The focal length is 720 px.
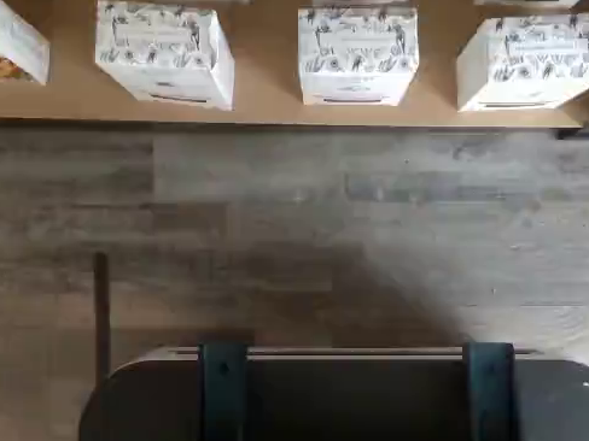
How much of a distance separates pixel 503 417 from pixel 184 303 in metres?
0.509

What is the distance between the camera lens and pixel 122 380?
66.9 cm

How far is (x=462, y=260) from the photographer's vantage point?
38.80 inches

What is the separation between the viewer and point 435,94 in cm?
93.1

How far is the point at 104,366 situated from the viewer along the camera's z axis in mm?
1003

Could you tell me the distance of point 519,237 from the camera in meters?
0.984

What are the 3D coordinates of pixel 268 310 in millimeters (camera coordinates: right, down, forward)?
(-36, 124, 995)

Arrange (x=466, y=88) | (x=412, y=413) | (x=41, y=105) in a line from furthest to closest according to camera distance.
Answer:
(x=41, y=105) → (x=466, y=88) → (x=412, y=413)

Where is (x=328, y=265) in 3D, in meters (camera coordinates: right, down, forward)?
(0.047, 0.062, 0.994)

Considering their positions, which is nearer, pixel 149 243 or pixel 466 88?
pixel 466 88

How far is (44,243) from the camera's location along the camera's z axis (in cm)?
101.5

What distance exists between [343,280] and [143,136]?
34.2 cm

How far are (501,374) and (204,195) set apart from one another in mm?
517

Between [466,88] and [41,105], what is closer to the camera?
[466,88]

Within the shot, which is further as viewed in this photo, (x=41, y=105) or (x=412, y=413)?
(x=41, y=105)

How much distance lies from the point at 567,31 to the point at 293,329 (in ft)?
1.651

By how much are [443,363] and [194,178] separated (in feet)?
1.581

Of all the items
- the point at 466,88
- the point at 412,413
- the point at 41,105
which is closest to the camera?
the point at 412,413

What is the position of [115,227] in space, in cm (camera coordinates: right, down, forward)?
(-24.8, 0.9, 101.1)

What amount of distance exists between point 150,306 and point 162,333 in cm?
4.0

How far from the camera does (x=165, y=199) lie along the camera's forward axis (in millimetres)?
1011

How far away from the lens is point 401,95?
2.840ft

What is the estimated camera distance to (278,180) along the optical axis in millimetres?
1005
